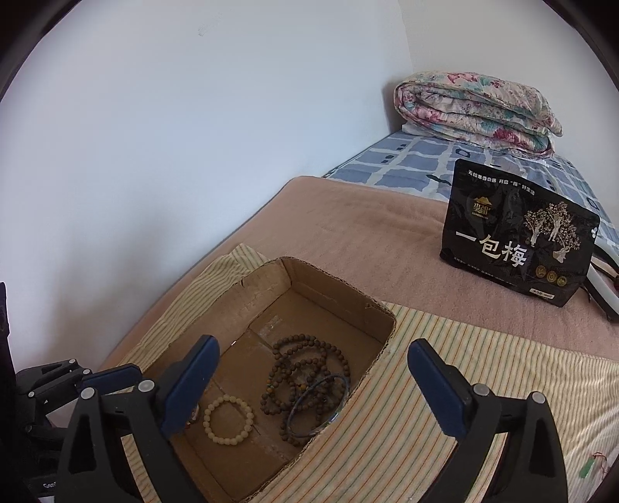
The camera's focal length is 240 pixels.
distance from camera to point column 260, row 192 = 20.4 inches
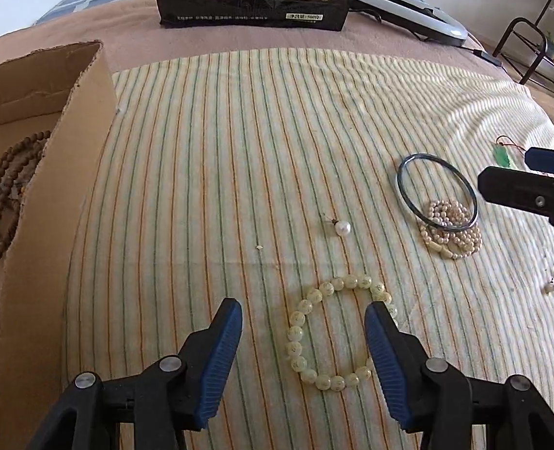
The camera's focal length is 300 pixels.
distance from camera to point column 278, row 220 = 6.7 inches
